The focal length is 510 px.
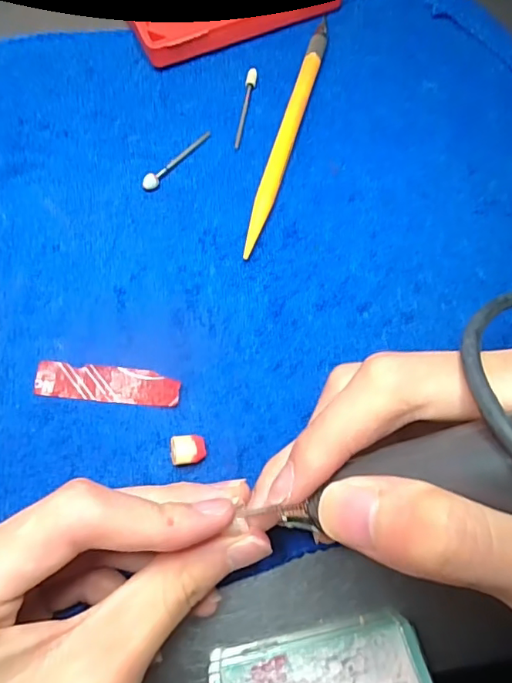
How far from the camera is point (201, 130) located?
0.813 ft

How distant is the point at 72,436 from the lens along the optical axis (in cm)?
20.5

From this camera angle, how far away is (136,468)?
0.203 metres

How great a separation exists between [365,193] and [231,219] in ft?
0.208

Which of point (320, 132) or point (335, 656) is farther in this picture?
point (320, 132)

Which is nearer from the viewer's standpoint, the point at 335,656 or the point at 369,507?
the point at 369,507

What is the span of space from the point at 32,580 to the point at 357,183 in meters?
0.203

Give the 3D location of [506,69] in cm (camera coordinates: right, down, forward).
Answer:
(12.7, -13.8, 26.0)

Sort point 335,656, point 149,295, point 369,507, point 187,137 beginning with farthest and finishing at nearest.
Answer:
point 187,137 > point 149,295 > point 335,656 > point 369,507

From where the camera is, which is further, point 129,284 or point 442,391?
point 129,284

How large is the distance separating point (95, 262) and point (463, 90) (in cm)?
19.9

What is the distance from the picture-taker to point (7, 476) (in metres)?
0.201

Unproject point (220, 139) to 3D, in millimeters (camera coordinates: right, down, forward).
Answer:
(-17, -96, 246)

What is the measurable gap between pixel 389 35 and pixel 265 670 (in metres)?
0.294

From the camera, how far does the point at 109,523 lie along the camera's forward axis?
0.451ft

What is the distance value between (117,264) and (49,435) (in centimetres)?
7.7

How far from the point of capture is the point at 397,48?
0.265 m

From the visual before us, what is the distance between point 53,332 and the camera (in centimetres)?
21.7

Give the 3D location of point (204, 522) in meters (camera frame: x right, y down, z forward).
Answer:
(-0.015, 0.052, 0.148)

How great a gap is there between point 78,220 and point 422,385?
17.2 centimetres

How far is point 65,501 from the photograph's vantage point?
0.135m

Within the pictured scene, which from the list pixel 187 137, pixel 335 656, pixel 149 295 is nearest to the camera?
pixel 335 656

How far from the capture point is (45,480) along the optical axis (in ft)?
0.658
